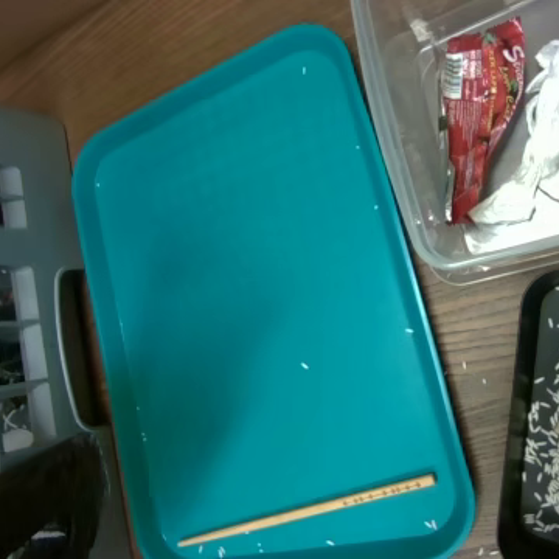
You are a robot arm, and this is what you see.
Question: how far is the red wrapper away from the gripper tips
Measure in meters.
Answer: 0.312 meters

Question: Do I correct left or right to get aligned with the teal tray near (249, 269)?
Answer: left

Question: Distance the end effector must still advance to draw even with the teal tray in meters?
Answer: 0.313 meters

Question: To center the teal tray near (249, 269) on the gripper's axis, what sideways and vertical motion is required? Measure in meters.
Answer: 0.081 meters left; 0.097 meters down

